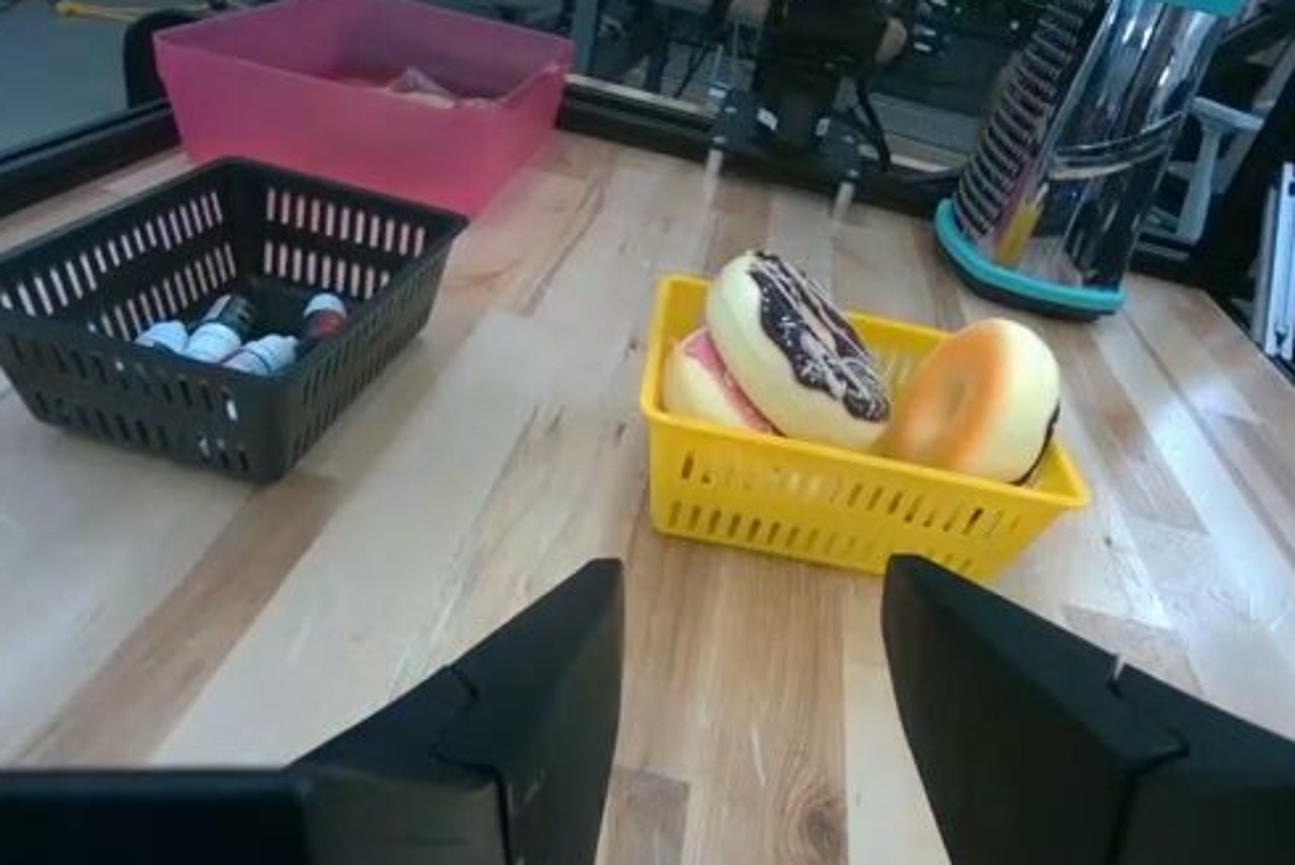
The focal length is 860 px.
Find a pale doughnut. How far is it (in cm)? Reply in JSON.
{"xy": [973, 424], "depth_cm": 29.4}
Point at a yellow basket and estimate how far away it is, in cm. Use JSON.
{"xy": [773, 493], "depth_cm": 28.8}
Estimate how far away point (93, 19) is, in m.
3.27
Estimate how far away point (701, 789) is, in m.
0.23
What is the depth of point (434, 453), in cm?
32.6
